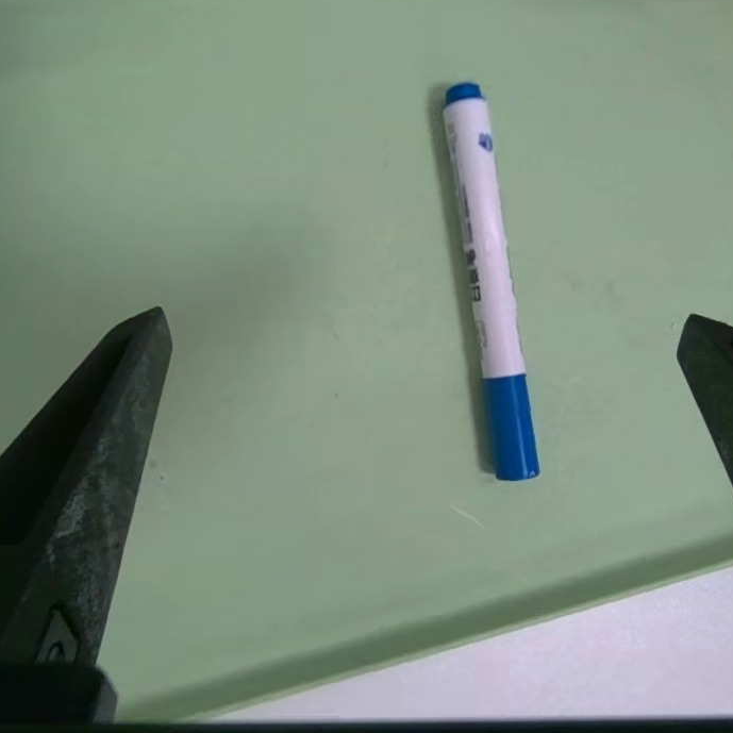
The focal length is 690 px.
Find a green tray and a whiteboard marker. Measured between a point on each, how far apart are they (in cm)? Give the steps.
Green tray: at (92, 145), depth ≈ 23.6 cm
Whiteboard marker: at (465, 104), depth ≈ 24.4 cm
Gap across the image ≈ 13.1 cm
Depth gap = 24.4 - 23.6 = 0.8 cm
Straight-line distance = √(gap across the image² + depth gap²) = √(13.1² + 0.8²) = 13.1 cm
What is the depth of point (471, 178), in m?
0.24
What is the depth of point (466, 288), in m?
0.26
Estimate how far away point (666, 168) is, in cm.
27.5
